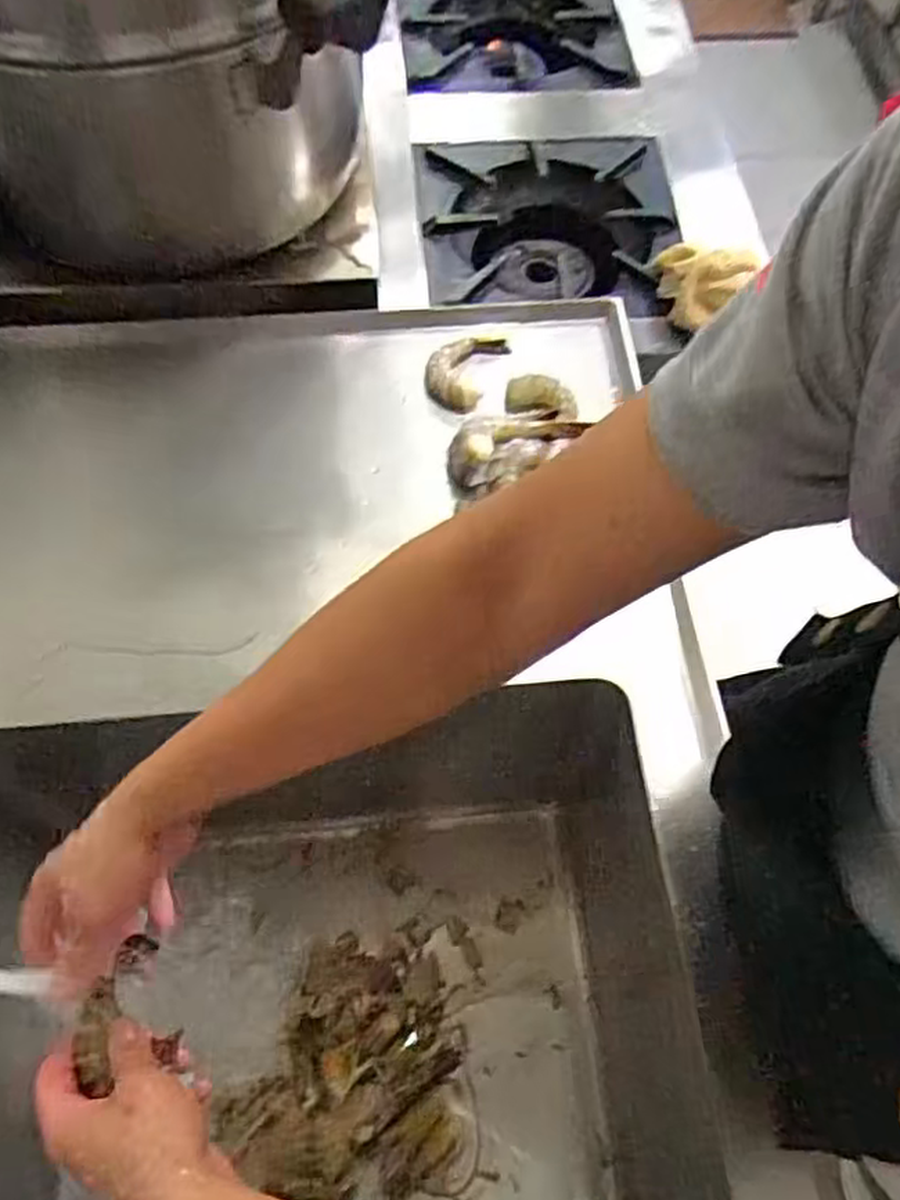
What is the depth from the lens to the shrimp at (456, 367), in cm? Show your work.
Edges: (430, 355), (507, 355)
Physical size across the view ≈ 6.9 cm
Size in pixels = 507 - 430 = 77 px
Focal length ≈ 830 px
Distance = focal length · physical size / size in pixels = 830 · 6.9 / 77 = 74.4 cm
